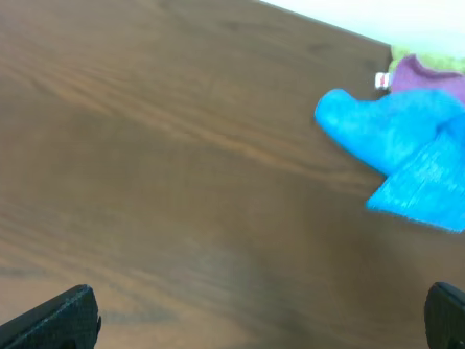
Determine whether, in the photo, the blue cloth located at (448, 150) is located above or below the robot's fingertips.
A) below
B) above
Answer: B)
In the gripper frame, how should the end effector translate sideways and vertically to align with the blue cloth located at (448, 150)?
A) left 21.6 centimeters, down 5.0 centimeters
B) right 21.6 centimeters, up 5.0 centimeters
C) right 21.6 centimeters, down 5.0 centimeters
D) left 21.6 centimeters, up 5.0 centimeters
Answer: C)
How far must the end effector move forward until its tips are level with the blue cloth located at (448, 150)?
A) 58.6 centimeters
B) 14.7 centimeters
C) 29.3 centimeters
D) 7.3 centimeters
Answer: C)
